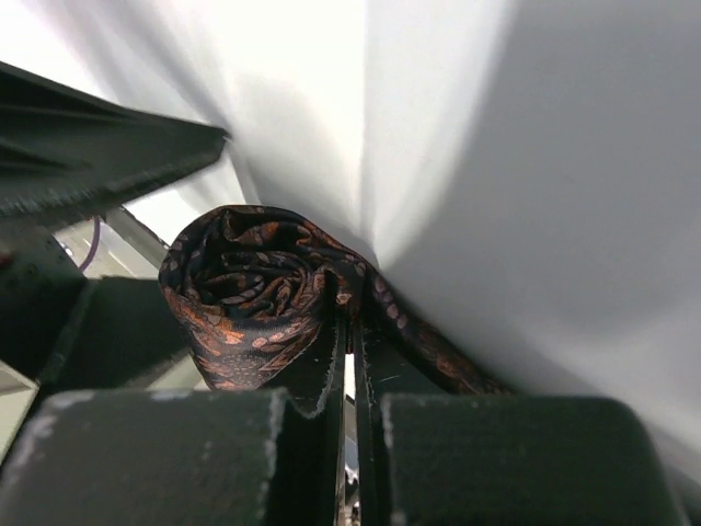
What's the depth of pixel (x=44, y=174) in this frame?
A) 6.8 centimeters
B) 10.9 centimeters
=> B)
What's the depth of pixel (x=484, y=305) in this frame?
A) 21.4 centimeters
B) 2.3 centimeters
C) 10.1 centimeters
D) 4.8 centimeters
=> C)
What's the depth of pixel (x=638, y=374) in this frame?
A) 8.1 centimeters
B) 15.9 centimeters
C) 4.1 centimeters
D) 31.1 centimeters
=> A)
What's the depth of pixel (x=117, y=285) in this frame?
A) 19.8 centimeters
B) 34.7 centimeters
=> A)
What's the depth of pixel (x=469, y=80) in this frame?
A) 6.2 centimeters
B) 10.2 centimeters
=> A)
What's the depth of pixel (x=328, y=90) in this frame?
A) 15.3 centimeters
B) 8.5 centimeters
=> B)
